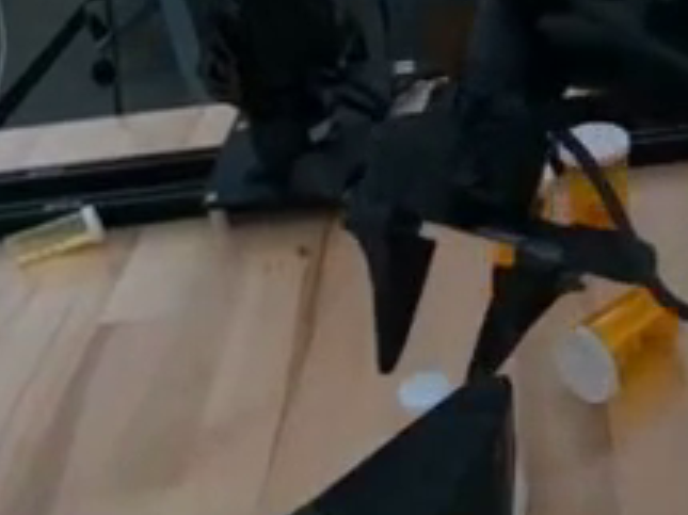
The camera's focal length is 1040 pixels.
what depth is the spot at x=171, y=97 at 292 centimetres
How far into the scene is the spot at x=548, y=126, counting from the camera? 48 centimetres
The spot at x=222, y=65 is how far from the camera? 73 centimetres
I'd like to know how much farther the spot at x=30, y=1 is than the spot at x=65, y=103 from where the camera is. 70 centimetres
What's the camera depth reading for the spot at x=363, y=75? 83 centimetres
